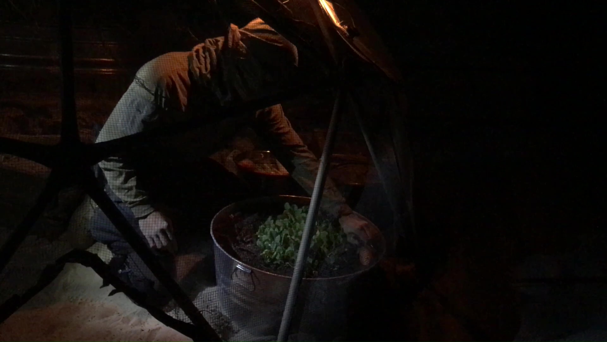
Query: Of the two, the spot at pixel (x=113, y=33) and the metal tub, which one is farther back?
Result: the metal tub
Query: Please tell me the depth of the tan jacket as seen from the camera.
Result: approximately 1.53 m
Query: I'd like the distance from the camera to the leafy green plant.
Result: approximately 1.69 m
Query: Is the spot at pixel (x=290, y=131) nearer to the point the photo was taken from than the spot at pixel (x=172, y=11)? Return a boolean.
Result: false
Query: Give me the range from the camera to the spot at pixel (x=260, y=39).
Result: approximately 1.37 m
